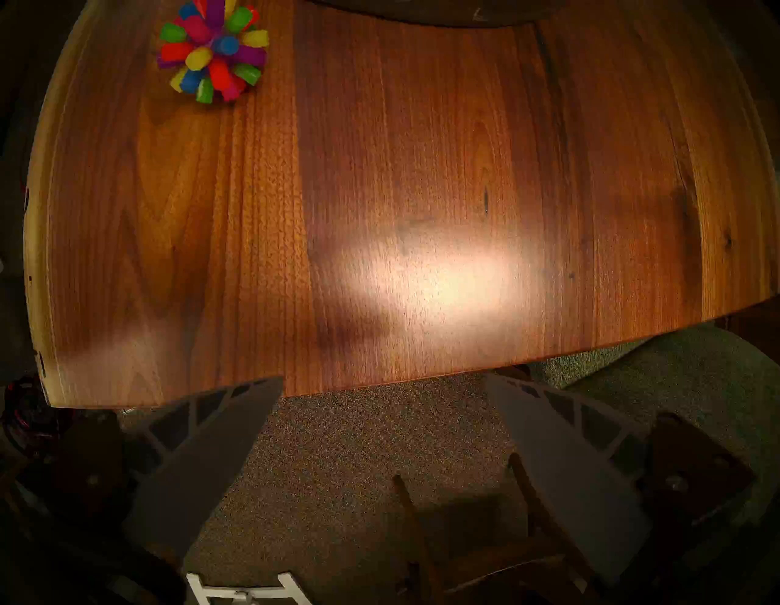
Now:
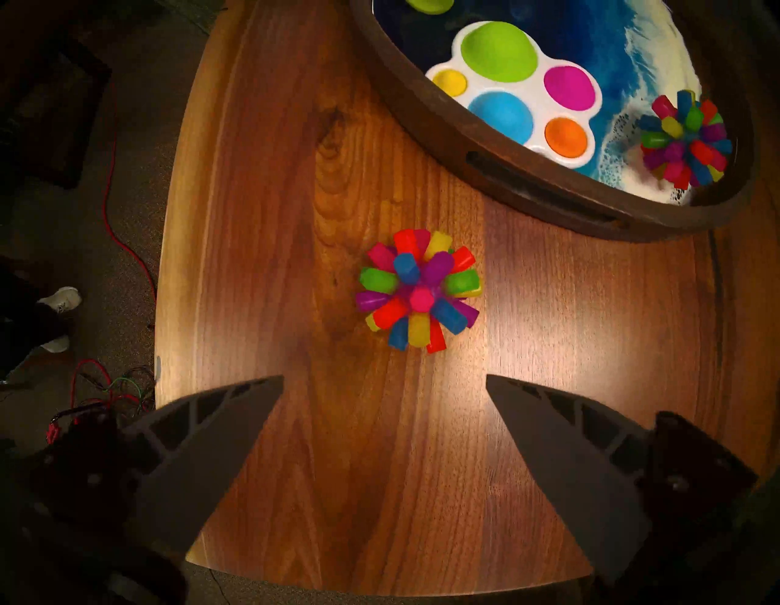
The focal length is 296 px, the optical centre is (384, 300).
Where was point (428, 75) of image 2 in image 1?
out of view
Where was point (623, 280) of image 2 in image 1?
[432, 55]
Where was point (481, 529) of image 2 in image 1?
[313, 303]
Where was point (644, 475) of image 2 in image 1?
on the gripper
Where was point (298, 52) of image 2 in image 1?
out of view
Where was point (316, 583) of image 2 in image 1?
[158, 399]
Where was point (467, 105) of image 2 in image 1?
out of view
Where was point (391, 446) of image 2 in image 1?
[209, 220]
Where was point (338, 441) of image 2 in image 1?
[160, 223]
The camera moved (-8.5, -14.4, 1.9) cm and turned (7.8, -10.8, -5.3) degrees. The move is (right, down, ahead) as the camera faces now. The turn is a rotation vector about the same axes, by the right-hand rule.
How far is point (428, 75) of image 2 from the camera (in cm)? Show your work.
In image 1: out of view, so can't triangulate
Depth by eye ≈ 20.1 cm
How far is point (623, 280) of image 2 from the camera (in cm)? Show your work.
In image 1: (432, 55)
Lens distortion: too large to triangulate
Depth by eye ≈ 20.3 cm
